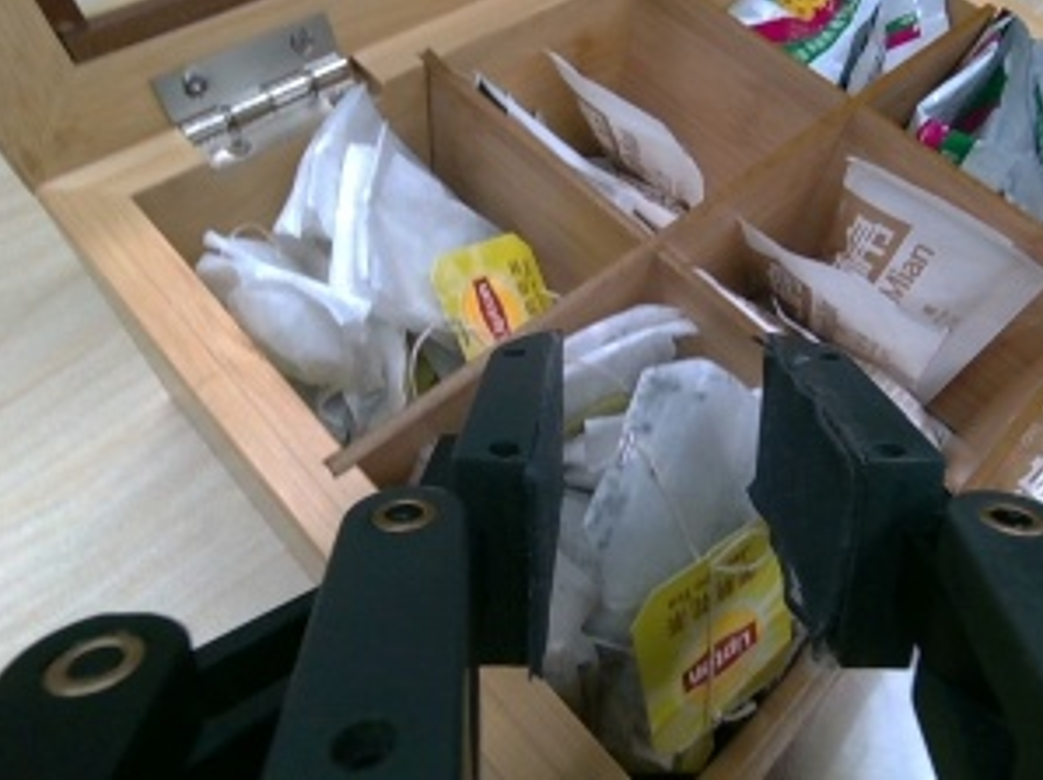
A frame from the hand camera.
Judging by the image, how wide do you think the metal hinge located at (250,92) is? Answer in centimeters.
1.9 centimeters.
